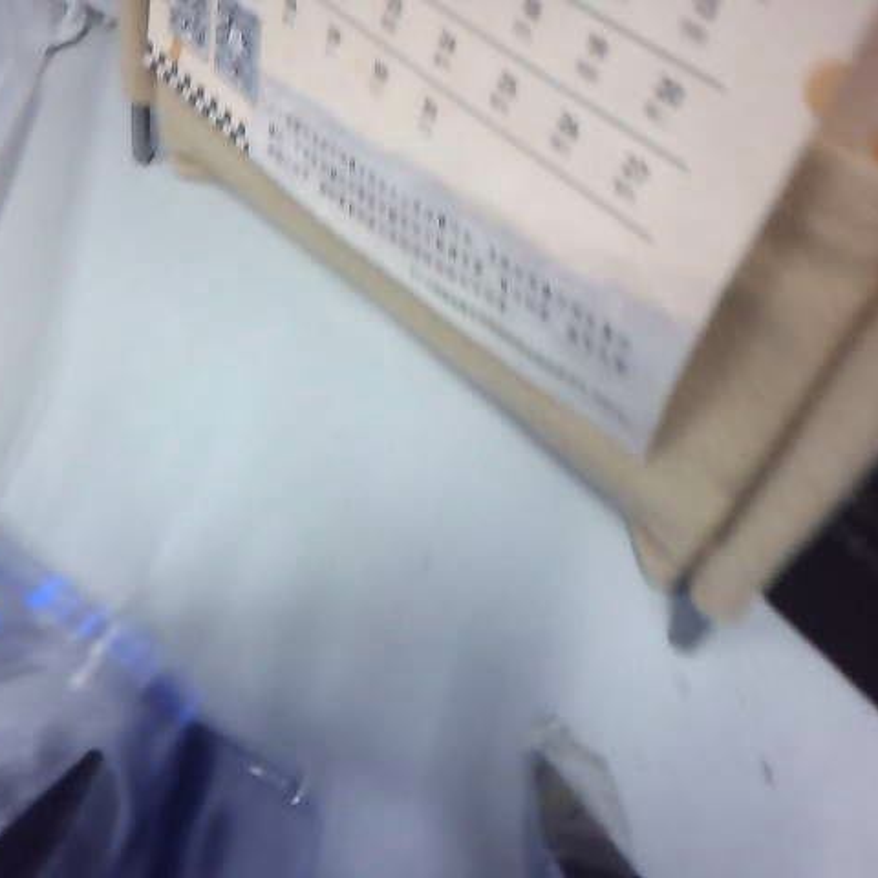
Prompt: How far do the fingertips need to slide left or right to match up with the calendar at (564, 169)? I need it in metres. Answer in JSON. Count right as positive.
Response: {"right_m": 0.032}

